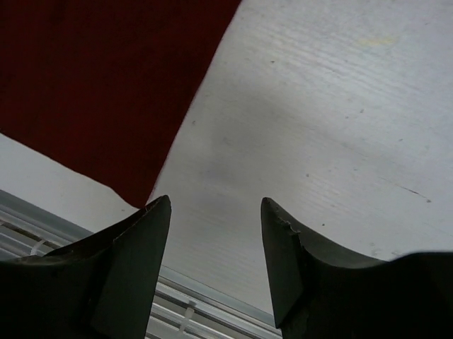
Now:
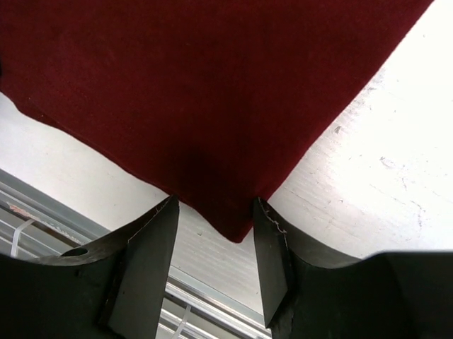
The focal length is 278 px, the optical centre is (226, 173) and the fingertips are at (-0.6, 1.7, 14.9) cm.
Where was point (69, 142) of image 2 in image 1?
[34, 155]
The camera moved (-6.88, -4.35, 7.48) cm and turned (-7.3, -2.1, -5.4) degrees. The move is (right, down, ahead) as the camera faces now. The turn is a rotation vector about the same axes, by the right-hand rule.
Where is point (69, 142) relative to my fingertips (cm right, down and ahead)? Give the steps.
Same point in image 1: (34, 155)
Lens distortion: small
Corrected for the turn = (34, 155) rotated by (7.3, 2.1, 5.4) degrees = (49, 102)
Disparity in y = 102 − 142 = -40 px
Pixels from centre = 102 − 173 = -71 px
Depth = (focal length × move down − pixels from centre × move ahead) / disparity = (278 × (-4.35) − (-71) × 7.48) / (-40) = (-1209.3 − (-531.08)) / (-40) = -678.22 / (-40) = 17.0 cm
Right of the camera ≈ -9.8 cm
Down from the camera ≈ -1.9 cm
From the fingertips = (right, down, depth) − fingertips = (-9.8, -1.9, 17.0) − (-0.6, 1.7, 14.9) = (-9.2, -3.6, 2.1) cm
Would closing now pinch that exact spot? no
